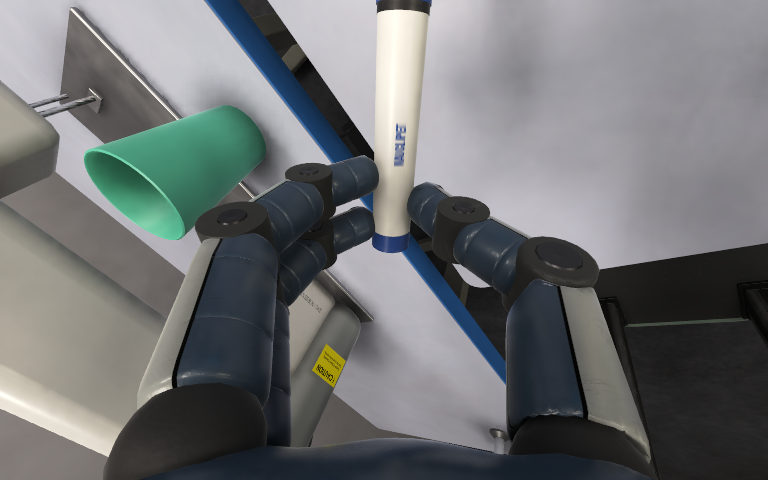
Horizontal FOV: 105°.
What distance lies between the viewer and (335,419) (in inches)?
92.38

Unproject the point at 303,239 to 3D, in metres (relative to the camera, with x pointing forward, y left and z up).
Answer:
(0.109, 0.030, 0.000)

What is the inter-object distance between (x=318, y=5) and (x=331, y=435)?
8.835 ft

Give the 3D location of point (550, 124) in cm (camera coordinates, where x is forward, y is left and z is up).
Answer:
(22.2, -12.5, 8.7)

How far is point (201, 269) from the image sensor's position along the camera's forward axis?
6.0 cm

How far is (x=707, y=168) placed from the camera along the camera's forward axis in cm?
20.6

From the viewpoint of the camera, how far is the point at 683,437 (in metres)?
1.711

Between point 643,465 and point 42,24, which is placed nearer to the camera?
point 643,465

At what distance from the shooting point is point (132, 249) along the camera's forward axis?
1662 millimetres

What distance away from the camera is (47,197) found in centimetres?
146.4

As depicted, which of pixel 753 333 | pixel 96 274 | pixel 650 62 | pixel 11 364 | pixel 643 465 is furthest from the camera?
pixel 753 333

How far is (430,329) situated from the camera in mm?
469

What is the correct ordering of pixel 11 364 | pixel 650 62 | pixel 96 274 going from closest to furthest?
pixel 650 62
pixel 11 364
pixel 96 274

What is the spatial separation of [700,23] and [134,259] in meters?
2.185

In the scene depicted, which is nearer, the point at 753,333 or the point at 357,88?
the point at 357,88

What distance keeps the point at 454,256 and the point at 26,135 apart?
41.6cm

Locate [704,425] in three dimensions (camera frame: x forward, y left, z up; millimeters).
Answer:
(1575, -1713, -991)

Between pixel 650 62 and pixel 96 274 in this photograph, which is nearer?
pixel 650 62

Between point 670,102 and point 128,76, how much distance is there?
1.632ft

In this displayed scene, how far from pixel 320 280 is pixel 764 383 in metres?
1.970

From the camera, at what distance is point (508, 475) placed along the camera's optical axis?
0.109ft

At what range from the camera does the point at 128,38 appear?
30.4 centimetres

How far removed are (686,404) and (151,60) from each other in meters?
2.401
